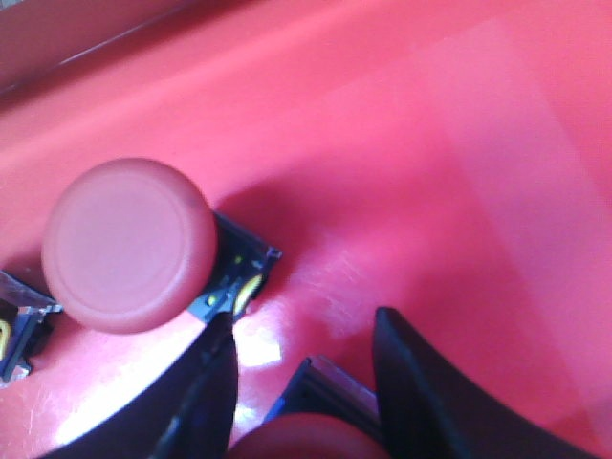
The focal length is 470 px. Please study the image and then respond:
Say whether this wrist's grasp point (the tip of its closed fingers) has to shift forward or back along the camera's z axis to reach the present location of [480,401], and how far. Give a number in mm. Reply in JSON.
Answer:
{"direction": "back", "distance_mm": 41}

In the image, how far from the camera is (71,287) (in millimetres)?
99

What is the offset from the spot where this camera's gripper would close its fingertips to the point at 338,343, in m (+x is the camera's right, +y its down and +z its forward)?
(0.009, 0.012, 0.048)

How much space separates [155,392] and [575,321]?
13.9 cm

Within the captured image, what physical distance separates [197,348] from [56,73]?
0.498 feet

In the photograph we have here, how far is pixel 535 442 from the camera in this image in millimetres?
64

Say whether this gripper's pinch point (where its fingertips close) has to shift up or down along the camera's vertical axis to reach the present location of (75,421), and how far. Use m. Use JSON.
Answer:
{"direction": "down", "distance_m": 0.041}

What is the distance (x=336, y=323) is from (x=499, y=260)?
6.0 cm

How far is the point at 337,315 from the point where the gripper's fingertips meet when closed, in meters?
0.050

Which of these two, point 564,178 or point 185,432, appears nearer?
point 185,432

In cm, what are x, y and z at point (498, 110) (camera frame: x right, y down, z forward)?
(7.1, -3.9, 17.1)

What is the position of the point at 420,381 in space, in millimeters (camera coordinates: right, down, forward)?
(20, 28, 81)

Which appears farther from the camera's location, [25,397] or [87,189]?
[25,397]

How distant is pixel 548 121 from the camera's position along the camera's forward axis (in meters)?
0.169

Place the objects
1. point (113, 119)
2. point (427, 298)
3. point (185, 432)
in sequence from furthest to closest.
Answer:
point (113, 119)
point (427, 298)
point (185, 432)

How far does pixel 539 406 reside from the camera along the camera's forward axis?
0.154 m

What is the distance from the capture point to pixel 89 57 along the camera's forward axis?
0.188 m

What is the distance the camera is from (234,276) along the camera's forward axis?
133mm

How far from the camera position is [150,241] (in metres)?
0.098

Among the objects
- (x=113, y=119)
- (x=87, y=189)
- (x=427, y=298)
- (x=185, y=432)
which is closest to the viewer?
(x=185, y=432)

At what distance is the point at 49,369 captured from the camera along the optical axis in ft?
0.572

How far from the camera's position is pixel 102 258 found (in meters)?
0.099

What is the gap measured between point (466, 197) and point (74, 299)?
128 millimetres

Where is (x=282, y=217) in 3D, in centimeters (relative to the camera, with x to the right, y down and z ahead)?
(-0.8, 0.0, 17.4)

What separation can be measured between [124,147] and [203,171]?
3.4cm

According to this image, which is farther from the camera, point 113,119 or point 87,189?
point 113,119

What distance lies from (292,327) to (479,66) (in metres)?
0.117
